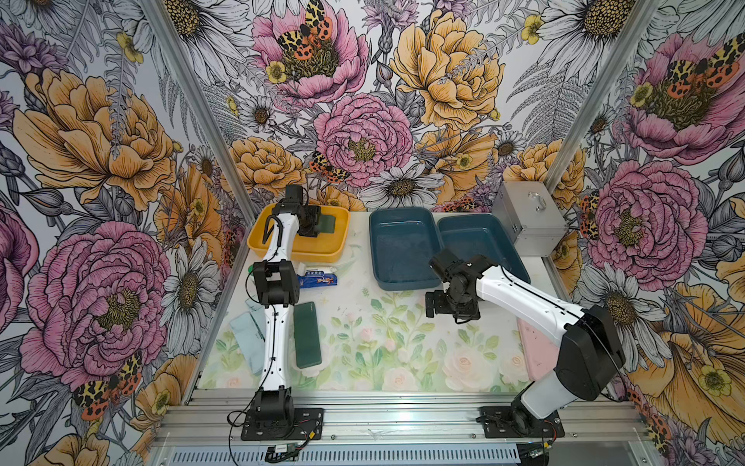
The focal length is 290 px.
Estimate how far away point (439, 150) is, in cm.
105.0
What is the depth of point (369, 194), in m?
1.21
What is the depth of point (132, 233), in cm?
67.1
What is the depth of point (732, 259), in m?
0.57
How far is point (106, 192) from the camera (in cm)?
60.6
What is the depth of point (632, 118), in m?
0.79
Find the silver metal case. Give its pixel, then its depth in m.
(526, 210), 1.047 m
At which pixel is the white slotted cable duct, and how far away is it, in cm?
(308, 456), 71.8 cm
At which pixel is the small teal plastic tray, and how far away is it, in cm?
(391, 228), 117.6 cm
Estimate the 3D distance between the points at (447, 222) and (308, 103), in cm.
63.6
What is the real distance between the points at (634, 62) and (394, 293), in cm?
93.1
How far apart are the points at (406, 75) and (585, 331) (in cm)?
78.7
